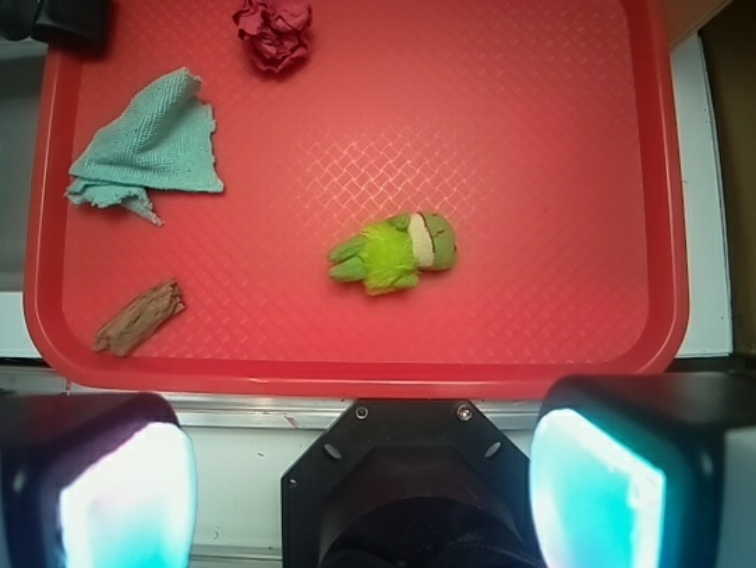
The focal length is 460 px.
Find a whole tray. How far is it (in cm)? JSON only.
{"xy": [353, 367], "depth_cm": 28.8}
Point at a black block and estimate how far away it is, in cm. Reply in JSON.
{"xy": [73, 10], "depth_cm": 28.9}
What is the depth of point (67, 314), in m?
0.298
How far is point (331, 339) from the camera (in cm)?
29.4
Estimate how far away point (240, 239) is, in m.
0.302
